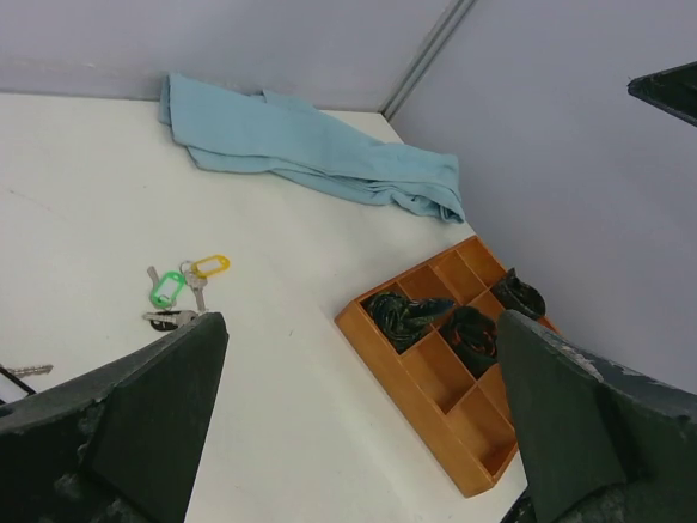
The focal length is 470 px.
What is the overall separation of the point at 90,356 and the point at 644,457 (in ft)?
1.47

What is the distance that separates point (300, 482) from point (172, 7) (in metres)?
0.58

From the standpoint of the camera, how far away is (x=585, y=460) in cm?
8.7

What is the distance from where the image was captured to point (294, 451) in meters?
0.46

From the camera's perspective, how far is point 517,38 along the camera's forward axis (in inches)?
33.08

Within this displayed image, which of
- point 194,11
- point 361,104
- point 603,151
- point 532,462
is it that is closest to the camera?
point 532,462

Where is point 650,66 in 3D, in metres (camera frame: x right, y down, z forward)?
(0.479, -0.309, 0.710)

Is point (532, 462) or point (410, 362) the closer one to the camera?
point (532, 462)

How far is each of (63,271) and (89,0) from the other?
0.32m

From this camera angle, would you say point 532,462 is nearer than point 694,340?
Yes

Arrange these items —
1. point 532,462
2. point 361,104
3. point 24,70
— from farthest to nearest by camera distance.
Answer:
point 361,104, point 24,70, point 532,462

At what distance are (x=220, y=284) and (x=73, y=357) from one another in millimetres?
166

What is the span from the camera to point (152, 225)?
0.54 metres

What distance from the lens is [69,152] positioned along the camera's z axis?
53.8 centimetres

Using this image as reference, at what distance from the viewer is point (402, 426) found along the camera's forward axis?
545mm

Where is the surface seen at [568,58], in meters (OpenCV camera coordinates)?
(0.383, -0.354, 0.788)

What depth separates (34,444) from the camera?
0.211 feet

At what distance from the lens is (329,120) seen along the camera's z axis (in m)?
0.77

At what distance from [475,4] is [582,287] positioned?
57.9 centimetres

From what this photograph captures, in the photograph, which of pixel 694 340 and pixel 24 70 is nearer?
pixel 24 70

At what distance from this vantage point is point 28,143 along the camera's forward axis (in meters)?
0.52

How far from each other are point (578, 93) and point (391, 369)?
1.956 ft

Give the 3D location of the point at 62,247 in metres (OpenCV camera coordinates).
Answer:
(-0.282, -0.014, 0.467)
